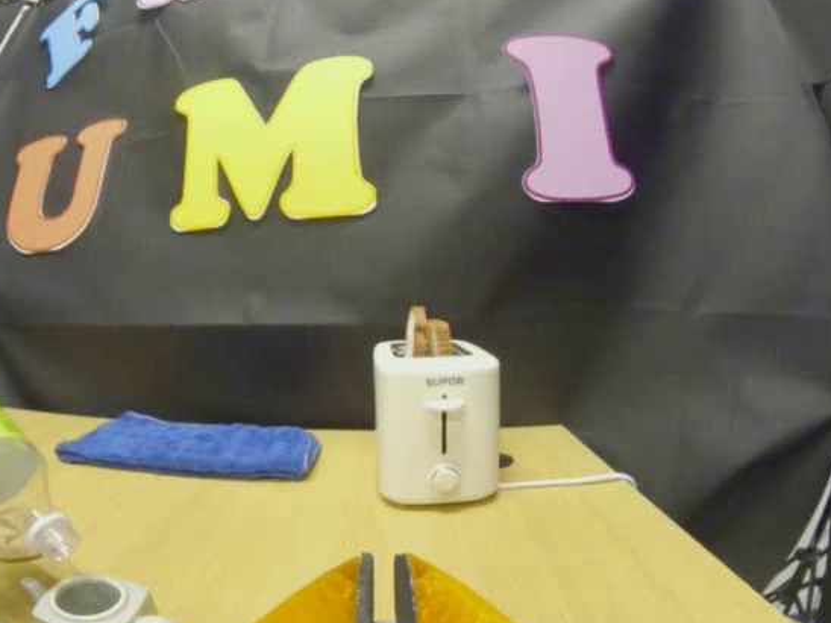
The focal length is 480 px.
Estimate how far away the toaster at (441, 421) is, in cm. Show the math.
Actual size ≈ 12.2 cm
Edges: (374, 423), (497, 421)
Apparent size = √((497 − 374)² + (423 − 421)²) = 123 px
Distance from the camera = focal length × actual size / apparent size = 480 × 12.2 / 123 = 47.6 cm
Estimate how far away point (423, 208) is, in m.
0.662
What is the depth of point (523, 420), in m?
0.717
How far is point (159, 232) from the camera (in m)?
0.732
